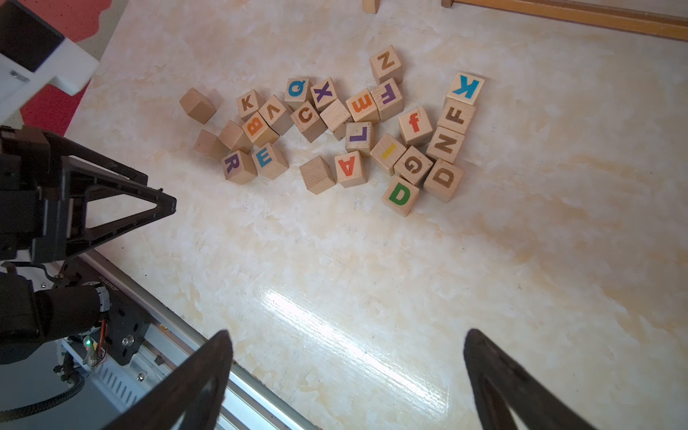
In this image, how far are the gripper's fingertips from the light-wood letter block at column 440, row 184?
19.4 cm

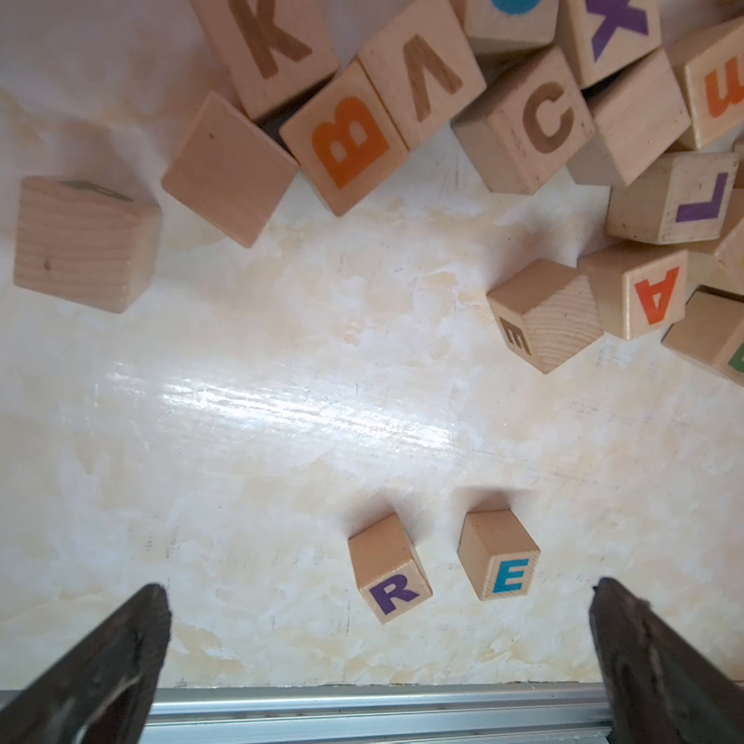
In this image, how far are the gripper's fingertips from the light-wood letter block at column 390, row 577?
10.8 cm

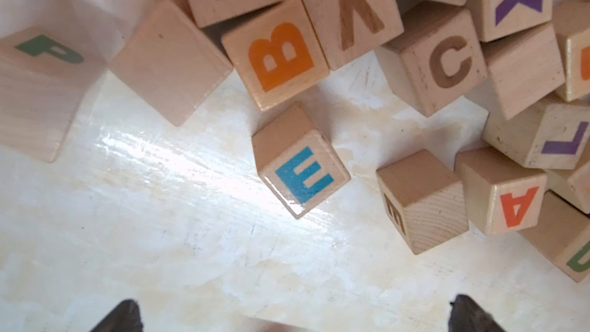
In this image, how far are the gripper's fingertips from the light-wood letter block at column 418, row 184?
9.2 cm

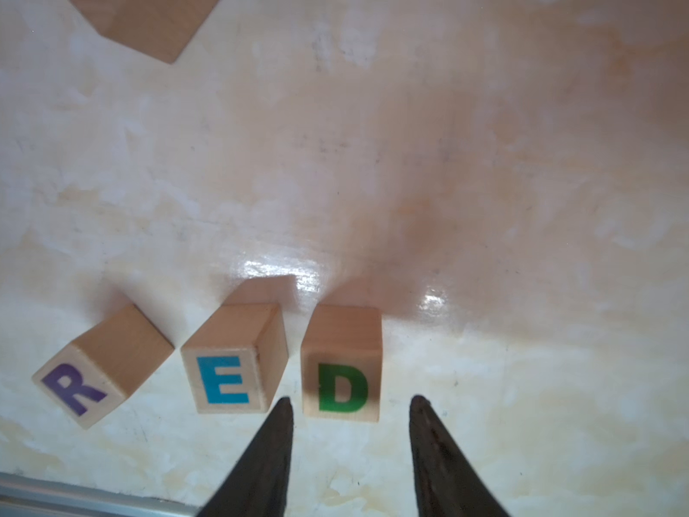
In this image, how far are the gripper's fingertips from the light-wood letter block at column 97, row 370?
9.7 cm

